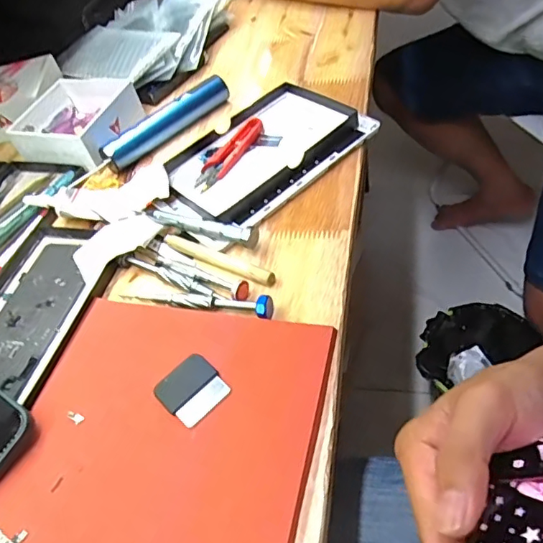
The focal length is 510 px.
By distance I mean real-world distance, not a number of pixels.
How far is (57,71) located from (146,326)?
0.407 m

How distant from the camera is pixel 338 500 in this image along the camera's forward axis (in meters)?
0.423

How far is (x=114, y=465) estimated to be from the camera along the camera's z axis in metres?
0.318

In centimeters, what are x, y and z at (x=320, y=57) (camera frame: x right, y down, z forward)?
(5.7, -24.6, 59.1)

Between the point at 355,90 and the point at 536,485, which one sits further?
the point at 355,90

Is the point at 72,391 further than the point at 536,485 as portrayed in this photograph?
Yes

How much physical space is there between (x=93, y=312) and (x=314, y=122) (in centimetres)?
27.4

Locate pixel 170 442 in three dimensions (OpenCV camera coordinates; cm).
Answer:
(-6.3, 10.7, 32.1)

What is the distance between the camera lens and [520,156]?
1.057m

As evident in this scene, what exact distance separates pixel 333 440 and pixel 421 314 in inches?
35.57

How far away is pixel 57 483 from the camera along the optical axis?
1.037 ft

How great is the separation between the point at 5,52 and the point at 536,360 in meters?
0.724

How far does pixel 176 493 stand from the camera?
30.2 cm

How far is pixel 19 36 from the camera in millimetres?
662

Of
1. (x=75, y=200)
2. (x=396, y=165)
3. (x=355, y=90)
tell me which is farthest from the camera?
(x=396, y=165)

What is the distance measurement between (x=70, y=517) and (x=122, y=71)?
451 millimetres

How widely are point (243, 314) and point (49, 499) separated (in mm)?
168

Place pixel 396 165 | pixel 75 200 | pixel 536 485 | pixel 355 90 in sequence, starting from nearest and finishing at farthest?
pixel 536 485 < pixel 75 200 < pixel 355 90 < pixel 396 165

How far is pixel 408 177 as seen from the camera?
135.2 cm

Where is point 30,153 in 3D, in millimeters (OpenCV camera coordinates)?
(-249, -122, 532)

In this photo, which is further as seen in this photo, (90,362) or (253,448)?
(90,362)

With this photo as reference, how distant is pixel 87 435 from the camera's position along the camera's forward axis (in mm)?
333

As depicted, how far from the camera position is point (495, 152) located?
1.076 metres
